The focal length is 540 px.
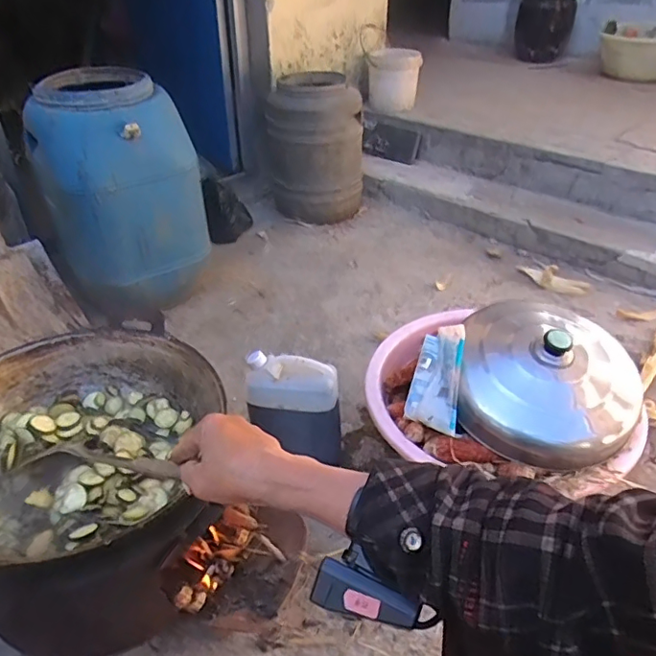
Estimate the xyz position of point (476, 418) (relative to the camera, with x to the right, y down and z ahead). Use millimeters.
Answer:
(222, 136, 809)

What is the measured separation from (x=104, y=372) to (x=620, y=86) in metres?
2.32

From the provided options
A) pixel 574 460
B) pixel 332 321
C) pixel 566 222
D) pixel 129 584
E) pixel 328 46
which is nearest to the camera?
pixel 129 584

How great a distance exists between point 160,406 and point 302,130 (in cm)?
115.7

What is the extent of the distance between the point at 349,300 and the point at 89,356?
0.79 meters

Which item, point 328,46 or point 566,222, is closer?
point 566,222

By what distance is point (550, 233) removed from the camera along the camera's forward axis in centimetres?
161.4

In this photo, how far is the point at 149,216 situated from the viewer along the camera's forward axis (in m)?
1.21

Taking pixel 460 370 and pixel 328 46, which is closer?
pixel 460 370

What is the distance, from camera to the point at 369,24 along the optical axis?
2.00 meters

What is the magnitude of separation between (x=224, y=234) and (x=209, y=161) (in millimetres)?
436

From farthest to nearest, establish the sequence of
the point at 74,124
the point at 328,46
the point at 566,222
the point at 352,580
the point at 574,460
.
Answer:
the point at 328,46 → the point at 566,222 → the point at 74,124 → the point at 574,460 → the point at 352,580

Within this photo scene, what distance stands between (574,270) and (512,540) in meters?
1.40

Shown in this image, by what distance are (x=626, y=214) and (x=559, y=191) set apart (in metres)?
0.23

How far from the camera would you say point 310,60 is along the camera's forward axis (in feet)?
6.11

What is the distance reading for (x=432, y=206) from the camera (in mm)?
1846

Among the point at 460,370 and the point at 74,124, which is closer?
the point at 460,370

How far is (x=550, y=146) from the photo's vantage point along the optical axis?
5.737ft

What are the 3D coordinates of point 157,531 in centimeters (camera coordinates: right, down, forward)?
(-17.2, 20.6, 54.7)

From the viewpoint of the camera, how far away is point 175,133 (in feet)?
3.97

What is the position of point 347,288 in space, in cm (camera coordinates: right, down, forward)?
(5.4, -10.9, 148.1)

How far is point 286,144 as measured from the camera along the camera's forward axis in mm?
1676

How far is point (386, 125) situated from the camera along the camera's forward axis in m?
2.06
